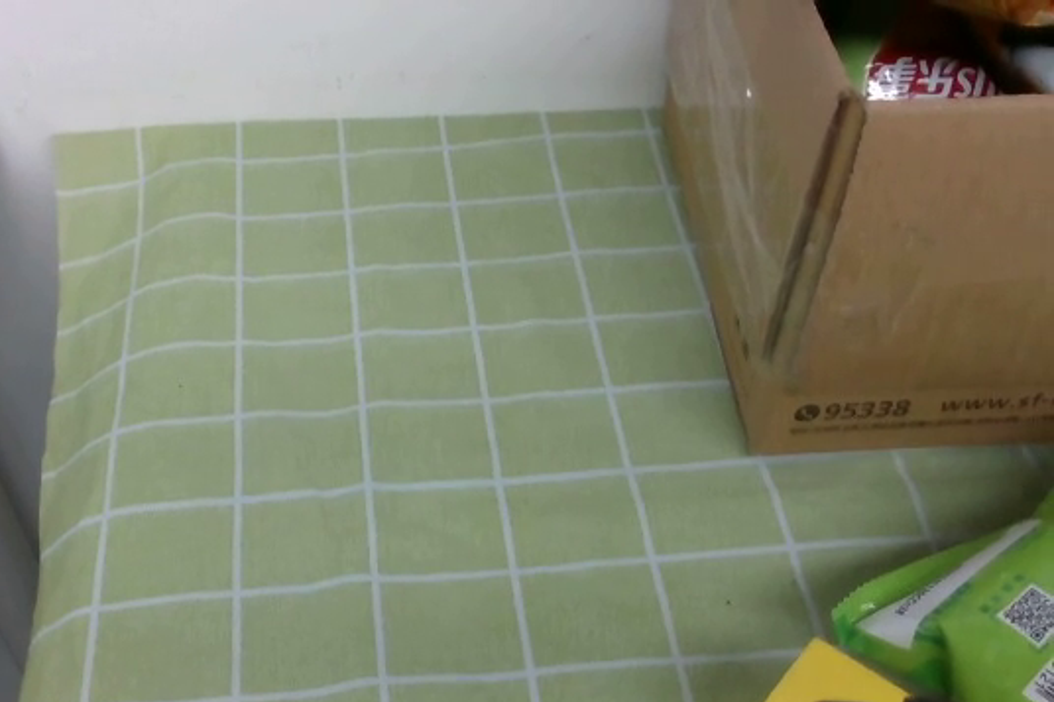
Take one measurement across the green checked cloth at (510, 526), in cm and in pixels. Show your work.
Actual span ≈ 35.8 cm
Endpoints: (40, 526), (994, 526)
Apparent span = 994 - 40 = 954 px
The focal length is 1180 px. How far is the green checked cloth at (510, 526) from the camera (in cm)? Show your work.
Depth = focal length * actual span / apparent span = 1180 * 35.8 / 954 = 44.3 cm
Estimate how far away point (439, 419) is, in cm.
47.3
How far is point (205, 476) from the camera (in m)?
0.456
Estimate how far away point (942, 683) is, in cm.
37.0
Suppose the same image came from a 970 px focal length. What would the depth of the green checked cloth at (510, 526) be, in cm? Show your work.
Depth = focal length * actual span / apparent span = 970 * 35.8 / 954 = 36.4 cm
